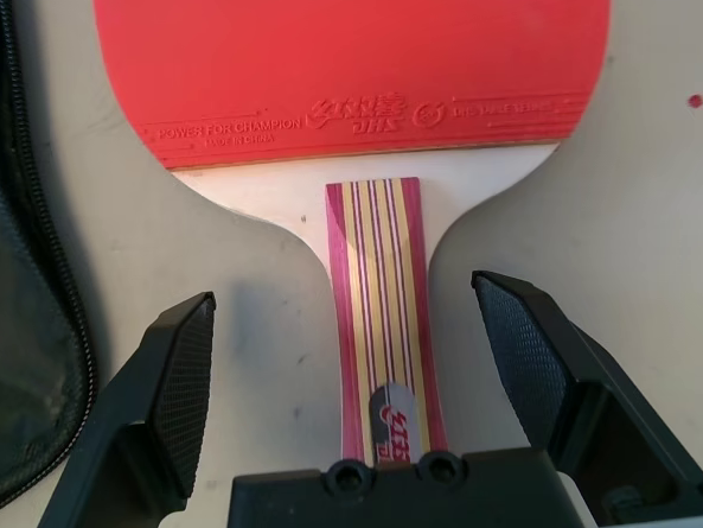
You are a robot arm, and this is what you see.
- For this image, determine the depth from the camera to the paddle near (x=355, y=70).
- 130 mm
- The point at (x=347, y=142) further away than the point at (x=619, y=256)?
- No
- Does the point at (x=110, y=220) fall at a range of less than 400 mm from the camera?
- Yes
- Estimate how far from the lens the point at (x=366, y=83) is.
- 130 mm
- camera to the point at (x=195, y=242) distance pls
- 155 mm
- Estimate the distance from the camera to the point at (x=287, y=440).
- 154 mm
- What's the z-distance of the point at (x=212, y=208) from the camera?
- 156 mm
